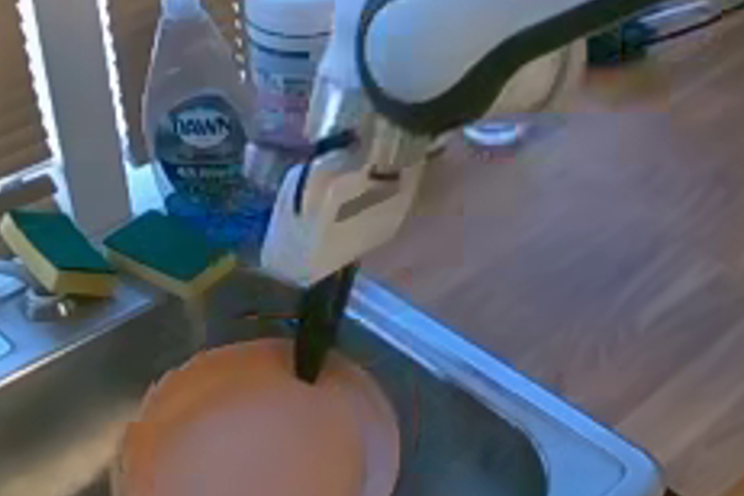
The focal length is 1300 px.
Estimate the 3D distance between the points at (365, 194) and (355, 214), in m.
0.02
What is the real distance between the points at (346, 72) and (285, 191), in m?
0.09
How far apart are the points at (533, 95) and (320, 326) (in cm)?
25.2
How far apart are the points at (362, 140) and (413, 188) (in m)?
0.14
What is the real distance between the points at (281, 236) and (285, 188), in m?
0.03
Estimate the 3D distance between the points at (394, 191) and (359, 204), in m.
0.07
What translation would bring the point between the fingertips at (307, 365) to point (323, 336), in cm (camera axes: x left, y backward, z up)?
-1.3, 2.1, 2.5
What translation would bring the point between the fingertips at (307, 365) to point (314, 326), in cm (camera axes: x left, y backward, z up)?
-0.6, 2.0, 3.2
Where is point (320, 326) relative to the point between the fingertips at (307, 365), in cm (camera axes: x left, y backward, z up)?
-1.1, 2.2, 3.2
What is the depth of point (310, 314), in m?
0.94
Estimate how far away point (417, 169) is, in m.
1.00
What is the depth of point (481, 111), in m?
0.76
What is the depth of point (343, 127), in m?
0.89
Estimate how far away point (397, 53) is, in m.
0.76
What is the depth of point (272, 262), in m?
0.85
